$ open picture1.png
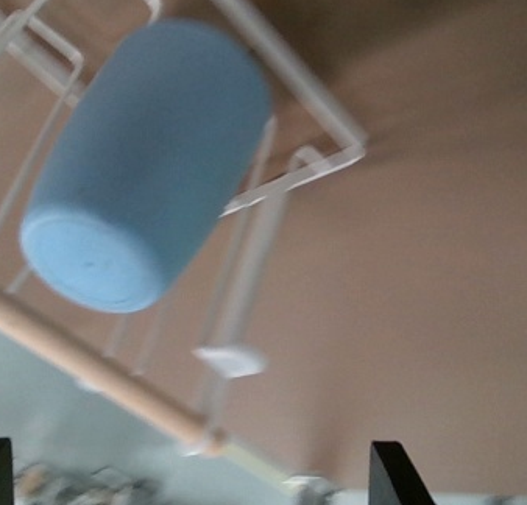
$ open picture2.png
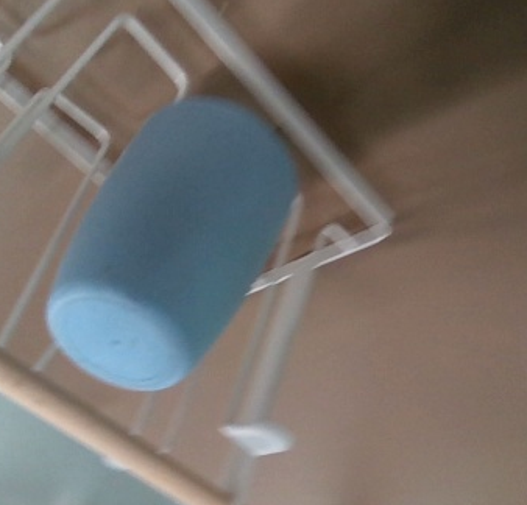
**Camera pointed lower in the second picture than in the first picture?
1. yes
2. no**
2

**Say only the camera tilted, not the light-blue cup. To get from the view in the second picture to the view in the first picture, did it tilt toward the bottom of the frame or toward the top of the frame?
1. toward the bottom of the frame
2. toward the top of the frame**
1

